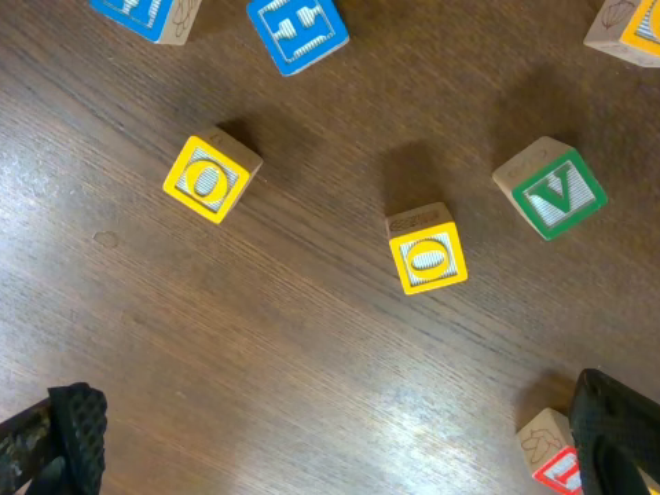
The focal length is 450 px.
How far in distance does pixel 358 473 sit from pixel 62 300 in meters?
0.22

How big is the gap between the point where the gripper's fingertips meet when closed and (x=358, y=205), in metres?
0.14

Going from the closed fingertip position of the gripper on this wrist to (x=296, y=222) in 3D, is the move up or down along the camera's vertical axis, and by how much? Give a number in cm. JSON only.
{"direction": "up", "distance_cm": 4.7}

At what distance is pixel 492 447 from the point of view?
28.5cm

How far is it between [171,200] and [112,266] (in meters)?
0.06

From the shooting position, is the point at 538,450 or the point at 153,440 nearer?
the point at 538,450

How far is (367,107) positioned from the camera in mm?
209

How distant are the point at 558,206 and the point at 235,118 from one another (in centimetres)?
15.2

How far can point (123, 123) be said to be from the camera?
0.719 ft

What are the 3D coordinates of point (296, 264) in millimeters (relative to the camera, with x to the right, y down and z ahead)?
(-18, 9, 243)

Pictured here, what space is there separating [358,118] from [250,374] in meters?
0.17

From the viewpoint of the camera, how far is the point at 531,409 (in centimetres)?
27.1

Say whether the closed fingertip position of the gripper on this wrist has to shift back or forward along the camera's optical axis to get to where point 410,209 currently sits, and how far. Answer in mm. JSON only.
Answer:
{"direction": "forward", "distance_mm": 132}

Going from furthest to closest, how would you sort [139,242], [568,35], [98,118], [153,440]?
[153,440]
[139,242]
[98,118]
[568,35]

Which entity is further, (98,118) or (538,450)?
(538,450)

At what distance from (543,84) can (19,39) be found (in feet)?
0.80

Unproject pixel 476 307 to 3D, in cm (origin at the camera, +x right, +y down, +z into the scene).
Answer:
(8.0, 3.3, 24.6)

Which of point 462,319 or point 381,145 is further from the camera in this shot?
point 462,319

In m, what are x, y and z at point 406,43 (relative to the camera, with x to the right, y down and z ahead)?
(0.034, -0.090, 0.197)

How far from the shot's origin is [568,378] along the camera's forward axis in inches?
10.24

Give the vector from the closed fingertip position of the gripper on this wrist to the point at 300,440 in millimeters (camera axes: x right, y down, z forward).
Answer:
(-17, 94, 199)

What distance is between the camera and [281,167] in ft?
0.73

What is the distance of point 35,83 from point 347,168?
0.16 metres

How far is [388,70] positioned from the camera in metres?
0.20

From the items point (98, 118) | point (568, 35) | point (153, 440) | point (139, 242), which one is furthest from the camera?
point (153, 440)

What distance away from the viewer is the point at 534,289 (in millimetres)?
240

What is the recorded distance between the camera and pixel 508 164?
212 millimetres
